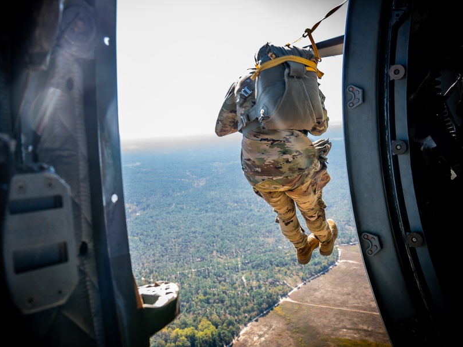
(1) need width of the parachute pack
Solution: About 0.44 m, judging by the image.
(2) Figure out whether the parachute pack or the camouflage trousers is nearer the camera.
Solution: It's the parachute pack.
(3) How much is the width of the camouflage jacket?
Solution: Maybe 0.66 m.
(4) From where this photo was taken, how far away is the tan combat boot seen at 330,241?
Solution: It's 2.83 m away.
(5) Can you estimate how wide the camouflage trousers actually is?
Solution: The camouflage trousers: about 0.47 m.
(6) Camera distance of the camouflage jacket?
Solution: It's roughly 2.40 m from the lens.
